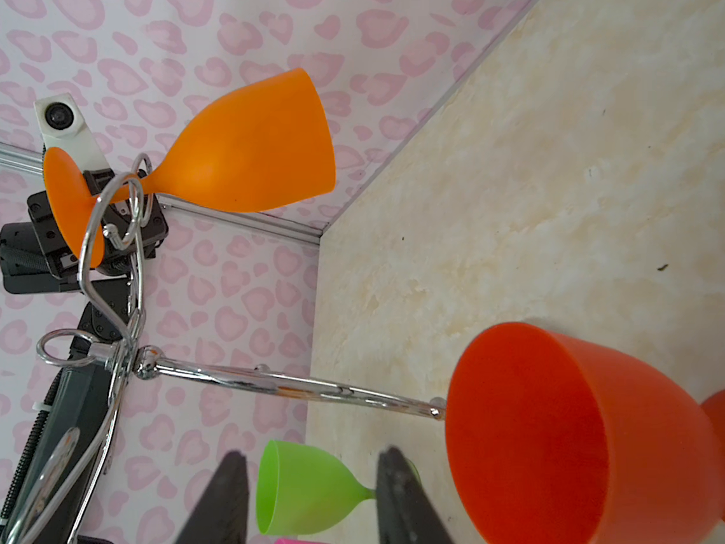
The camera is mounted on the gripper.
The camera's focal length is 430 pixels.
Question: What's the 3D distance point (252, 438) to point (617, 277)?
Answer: ~73.8 centimeters

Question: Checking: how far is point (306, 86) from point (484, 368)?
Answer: ~19.0 centimeters

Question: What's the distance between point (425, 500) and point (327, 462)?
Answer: ~41.9 centimeters

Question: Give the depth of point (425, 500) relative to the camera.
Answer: ~8.4 centimeters

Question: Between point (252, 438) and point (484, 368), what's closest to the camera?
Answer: point (484, 368)

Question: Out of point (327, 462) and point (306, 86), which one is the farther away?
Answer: point (327, 462)

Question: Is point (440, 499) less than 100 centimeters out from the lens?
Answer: yes

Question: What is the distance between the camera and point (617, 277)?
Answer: ~34.1 centimeters

